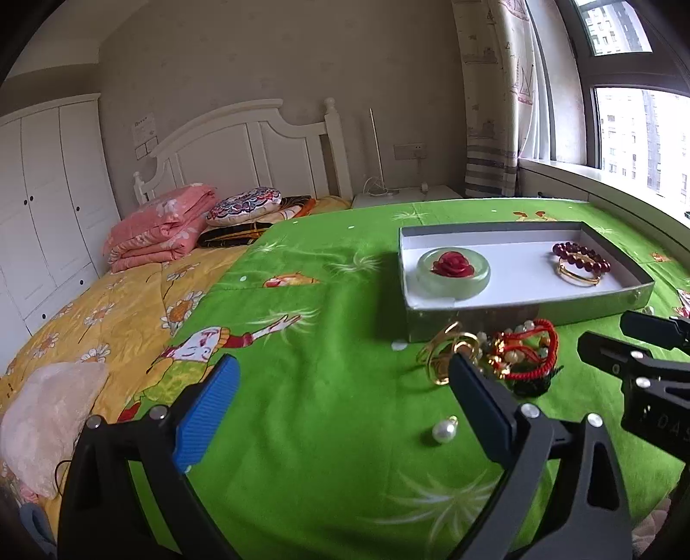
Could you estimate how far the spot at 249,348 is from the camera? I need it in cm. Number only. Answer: 22.7
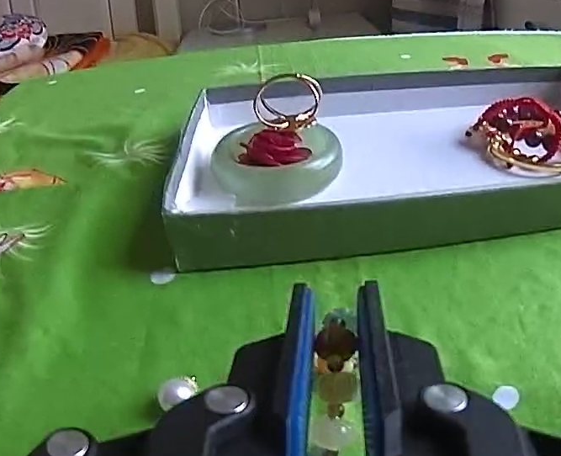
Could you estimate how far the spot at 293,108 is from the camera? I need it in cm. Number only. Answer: 37.7
